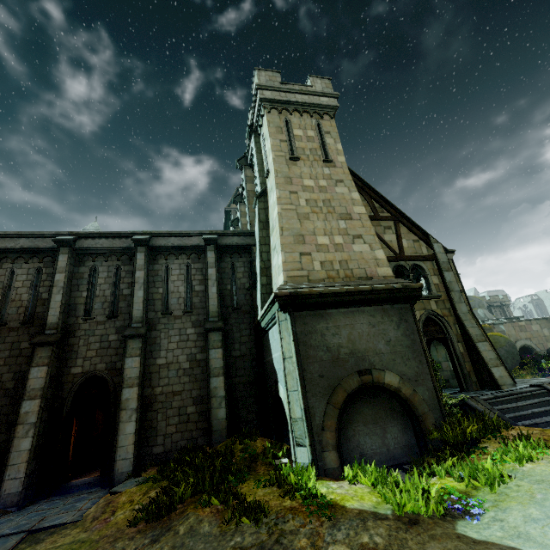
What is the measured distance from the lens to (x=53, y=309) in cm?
1145

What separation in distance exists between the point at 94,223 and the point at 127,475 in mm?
57710

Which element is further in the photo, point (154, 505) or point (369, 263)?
point (369, 263)

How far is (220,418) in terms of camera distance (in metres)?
10.6

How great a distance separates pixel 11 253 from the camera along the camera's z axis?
12289 mm

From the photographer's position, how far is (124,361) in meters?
10.9

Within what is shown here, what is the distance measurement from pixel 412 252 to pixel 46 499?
700 inches

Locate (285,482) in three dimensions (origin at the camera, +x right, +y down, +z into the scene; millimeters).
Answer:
(248, 4788, 6344)

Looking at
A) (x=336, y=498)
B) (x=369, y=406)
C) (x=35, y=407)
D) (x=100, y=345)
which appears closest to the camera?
(x=336, y=498)

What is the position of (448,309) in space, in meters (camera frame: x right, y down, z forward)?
(8.45, 1.70, 13.42)

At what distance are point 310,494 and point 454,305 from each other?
1149 centimetres

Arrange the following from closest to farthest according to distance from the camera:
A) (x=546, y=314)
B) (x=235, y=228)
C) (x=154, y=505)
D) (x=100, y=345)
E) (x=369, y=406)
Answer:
(x=154, y=505) < (x=369, y=406) < (x=100, y=345) < (x=235, y=228) < (x=546, y=314)

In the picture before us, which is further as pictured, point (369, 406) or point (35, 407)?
point (35, 407)

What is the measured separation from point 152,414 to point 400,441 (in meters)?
9.04

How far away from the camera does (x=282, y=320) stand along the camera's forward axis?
848cm

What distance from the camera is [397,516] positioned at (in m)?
4.84

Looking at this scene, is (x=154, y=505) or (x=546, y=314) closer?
(x=154, y=505)

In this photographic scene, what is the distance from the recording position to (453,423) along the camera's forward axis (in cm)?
833

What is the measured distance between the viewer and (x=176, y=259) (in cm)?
1374

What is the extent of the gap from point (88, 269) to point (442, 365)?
18379 millimetres

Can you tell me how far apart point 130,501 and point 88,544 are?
145 centimetres

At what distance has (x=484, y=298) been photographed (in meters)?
53.2

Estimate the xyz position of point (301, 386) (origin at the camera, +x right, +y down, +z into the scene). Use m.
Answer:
(0.73, 3.09, 7.63)
